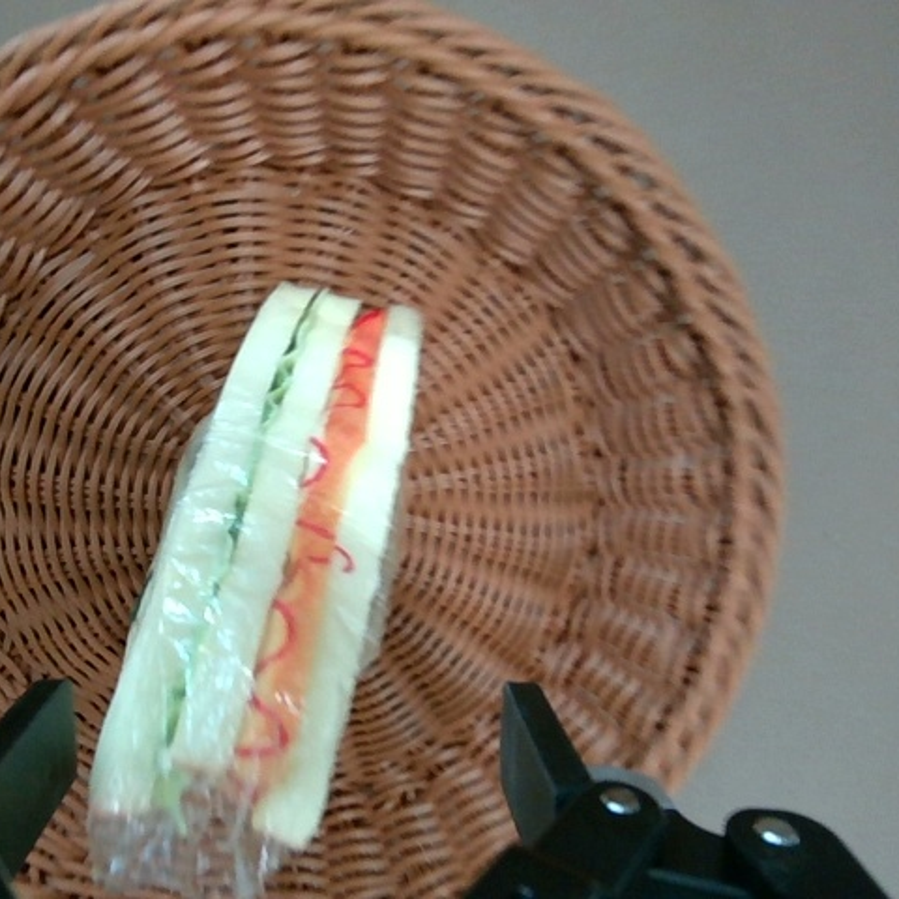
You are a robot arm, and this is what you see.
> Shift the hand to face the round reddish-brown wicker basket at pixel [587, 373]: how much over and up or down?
Slide 93 millimeters right and 67 millimeters up.
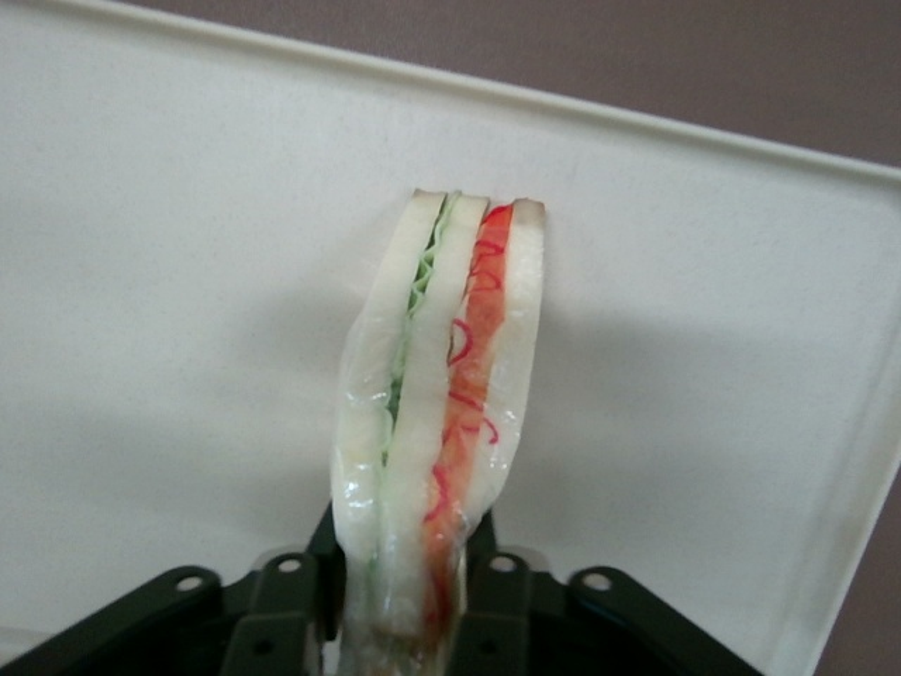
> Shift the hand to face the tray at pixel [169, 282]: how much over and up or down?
Slide 92 millimeters left and 69 millimeters up.
